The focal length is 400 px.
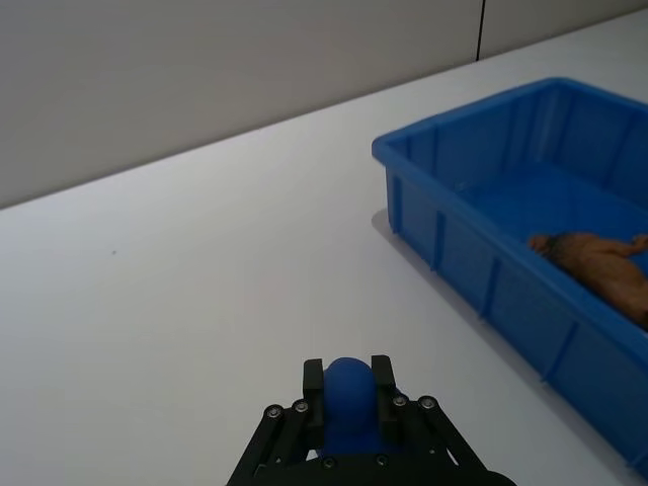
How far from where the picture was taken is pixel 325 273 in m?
0.27

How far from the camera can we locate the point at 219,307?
0.847 ft

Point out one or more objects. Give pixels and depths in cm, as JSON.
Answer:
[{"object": "blue doll", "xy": [349, 406], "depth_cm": 15.1}]

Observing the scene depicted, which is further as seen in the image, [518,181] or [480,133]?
[518,181]

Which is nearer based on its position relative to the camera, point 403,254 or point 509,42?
point 403,254

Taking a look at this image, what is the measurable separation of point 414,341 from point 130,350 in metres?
0.17

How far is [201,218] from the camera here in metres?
0.33

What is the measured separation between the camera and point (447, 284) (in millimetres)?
255

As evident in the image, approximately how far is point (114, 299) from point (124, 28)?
239 millimetres

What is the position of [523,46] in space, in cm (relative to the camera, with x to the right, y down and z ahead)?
(28.4, -27.3, 56.7)

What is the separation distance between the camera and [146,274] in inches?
11.22

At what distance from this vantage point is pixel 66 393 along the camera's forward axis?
220 millimetres

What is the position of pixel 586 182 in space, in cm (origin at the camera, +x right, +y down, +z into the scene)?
(20.3, -4.2, 30.8)

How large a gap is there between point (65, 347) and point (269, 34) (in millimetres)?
336

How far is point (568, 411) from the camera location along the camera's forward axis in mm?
190

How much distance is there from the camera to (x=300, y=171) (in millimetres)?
371

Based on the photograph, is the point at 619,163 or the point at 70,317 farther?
the point at 619,163

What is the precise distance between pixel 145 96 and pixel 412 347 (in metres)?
0.34
